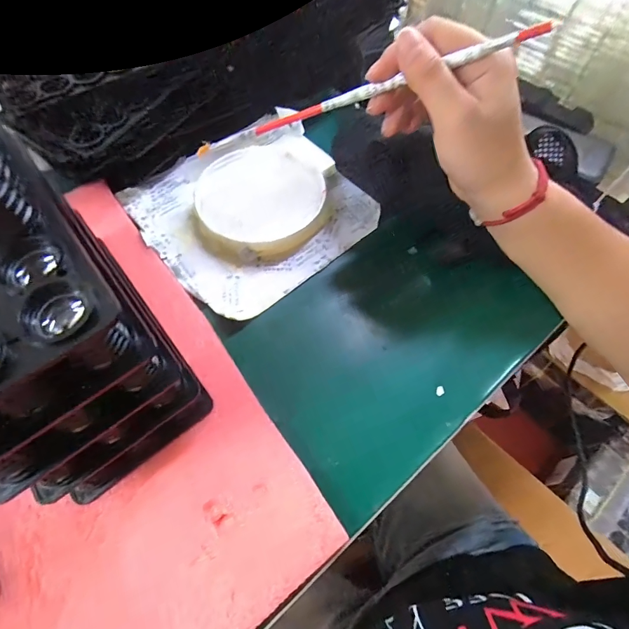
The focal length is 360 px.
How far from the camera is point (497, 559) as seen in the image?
0.447 metres

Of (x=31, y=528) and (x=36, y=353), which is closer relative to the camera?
(x=36, y=353)

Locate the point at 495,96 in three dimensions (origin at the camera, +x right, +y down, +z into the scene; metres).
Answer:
(0.104, -0.125, 0.209)

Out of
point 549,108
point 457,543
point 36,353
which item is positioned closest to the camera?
point 36,353

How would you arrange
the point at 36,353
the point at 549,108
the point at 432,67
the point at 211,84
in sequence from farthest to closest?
the point at 211,84, the point at 549,108, the point at 432,67, the point at 36,353

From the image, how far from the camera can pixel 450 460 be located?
0.526 meters

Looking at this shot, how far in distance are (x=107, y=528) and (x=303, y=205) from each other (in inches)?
10.91

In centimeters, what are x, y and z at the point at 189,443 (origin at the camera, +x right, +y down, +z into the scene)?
(-8.5, 8.7, 24.6)

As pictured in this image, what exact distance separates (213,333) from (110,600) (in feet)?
0.558

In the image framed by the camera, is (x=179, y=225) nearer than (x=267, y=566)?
No

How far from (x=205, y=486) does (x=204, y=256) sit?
189 millimetres

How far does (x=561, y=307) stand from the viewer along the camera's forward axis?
0.941 feet

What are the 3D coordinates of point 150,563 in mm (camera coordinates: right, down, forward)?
(-96, 146, 213)

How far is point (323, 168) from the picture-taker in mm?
349

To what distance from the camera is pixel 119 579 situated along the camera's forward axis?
0.209 meters

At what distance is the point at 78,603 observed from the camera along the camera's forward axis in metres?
0.204

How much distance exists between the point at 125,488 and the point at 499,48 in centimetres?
34.0

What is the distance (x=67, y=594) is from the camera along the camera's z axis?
20.5 centimetres

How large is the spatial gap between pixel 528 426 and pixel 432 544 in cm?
44.9

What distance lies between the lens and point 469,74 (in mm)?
211

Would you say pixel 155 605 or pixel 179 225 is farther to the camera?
pixel 179 225

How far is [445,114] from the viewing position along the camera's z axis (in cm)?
20.9

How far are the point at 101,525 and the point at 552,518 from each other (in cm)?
68.4
